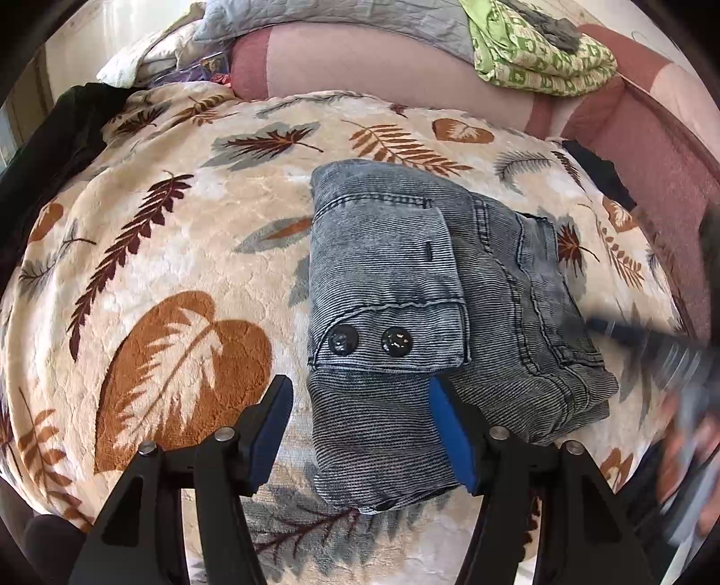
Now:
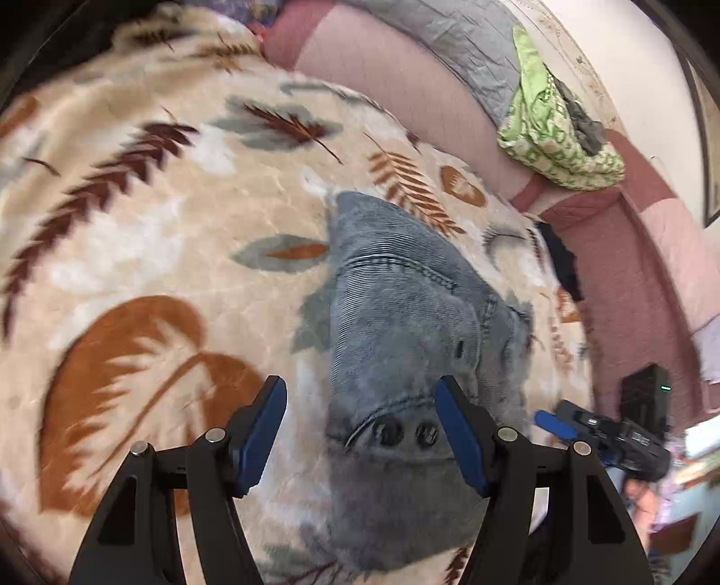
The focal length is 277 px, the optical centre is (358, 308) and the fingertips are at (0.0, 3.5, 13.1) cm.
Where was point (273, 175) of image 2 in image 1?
[259, 182]
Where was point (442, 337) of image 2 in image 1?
[403, 244]
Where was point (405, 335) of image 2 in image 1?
[358, 251]
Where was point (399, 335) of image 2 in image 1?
[352, 252]
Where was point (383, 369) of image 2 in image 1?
[336, 285]
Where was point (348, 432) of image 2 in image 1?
[312, 352]
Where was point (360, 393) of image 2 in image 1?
[318, 313]
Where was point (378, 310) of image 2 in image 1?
[333, 240]
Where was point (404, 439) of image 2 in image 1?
[365, 346]
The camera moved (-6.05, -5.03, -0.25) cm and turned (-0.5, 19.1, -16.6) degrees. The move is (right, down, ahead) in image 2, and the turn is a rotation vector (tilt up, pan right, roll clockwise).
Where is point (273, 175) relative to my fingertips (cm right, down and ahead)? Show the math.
In image 1: (259, 182)
Lens distortion: large, but it has little effect on this depth
With the camera's turn undone = (259, 182) rotated by (0.5, -19.1, 16.6) degrees = (189, 115)
Shift in x = 189 − 273 = -84 px
Pixels from centre = 189 − 358 = -169 px
Depth = (focal length × move right − pixels from centre × move ahead) / shift = (277 × (-6.05) − (-169) × (-0.25)) / (-84) = (-1675.85 − 42.25) / (-84) = -1718.1 / (-84) = 20.5 cm
Right of the camera ≈ -7.2 cm
Down from the camera ≈ -11.2 cm
From the fingertips = (right, down, depth) − fingertips = (-7.2, -11.2, 20.5) − (0.0, 3.5, 13.1) = (-7.2, -14.7, 7.4) cm
Between the fingers? no
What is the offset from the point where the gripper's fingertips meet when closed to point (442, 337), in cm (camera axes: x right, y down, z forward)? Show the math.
In image 1: (403, 244)
Lens distortion: small
With the camera's turn undone = (403, 244) rotated by (0.5, -19.1, 16.6) degrees = (328, 244)
Shift in x = 328 − 442 = -114 px
Pixels from centre = 328 − 358 = -30 px
Depth = (focal length × move right − pixels from centre × move ahead) / shift = (277 × (-6.05) − (-30) × (-0.25)) / (-114) = (-1675.85 − 7.5) / (-114) = -1683.35 / (-114) = 14.8 cm
Right of the camera = (x − centre x) × depth / focal length = (442 − 358) × 14.8 / 277 = 4.5 cm
Down from the camera = (y − centre y) × depth / focal length = (337 − 308) × 14.8 / 277 = 1.5 cm
From the fingertips = (right, down, depth) − fingertips = (4.5, 1.5, 14.8) − (0.0, 3.5, 13.1) = (4.5, -2.0, 1.7) cm
Between the fingers? no
